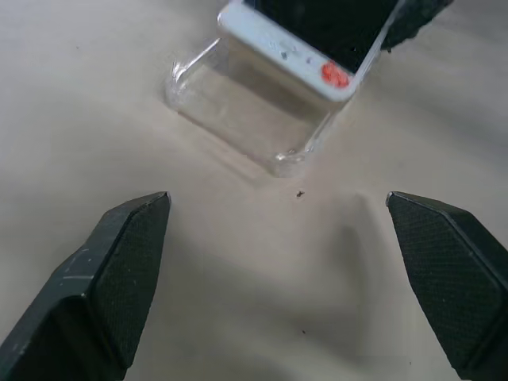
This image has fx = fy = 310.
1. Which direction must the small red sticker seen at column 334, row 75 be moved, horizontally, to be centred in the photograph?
Left.
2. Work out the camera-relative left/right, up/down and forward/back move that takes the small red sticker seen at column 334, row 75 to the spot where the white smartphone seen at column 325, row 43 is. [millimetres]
Left 2 millimeters, then up 14 millimeters, then forward 5 millimeters.
